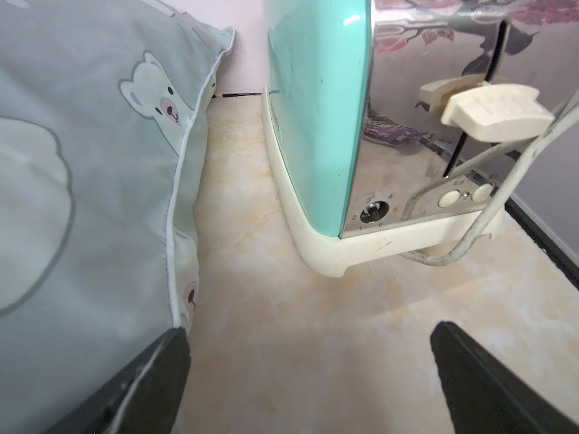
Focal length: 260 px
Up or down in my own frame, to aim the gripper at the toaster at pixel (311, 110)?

up

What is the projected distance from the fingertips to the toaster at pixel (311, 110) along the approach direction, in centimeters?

7.8

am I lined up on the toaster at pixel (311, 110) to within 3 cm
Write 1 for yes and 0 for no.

0

